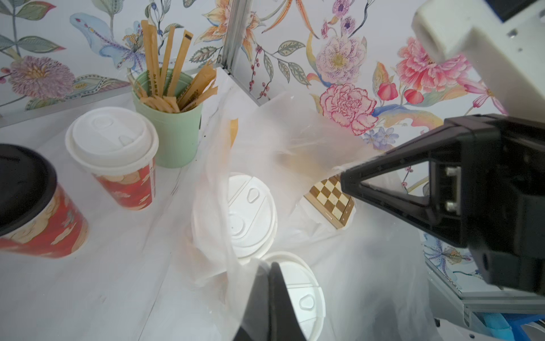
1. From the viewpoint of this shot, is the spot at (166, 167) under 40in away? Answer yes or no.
Yes.
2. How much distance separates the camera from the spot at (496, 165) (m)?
0.097
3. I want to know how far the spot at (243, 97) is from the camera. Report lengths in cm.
60.5
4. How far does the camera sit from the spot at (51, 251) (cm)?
24.2
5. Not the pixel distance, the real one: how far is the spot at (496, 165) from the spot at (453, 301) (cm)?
70.0
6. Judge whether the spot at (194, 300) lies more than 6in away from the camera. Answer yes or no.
Yes.
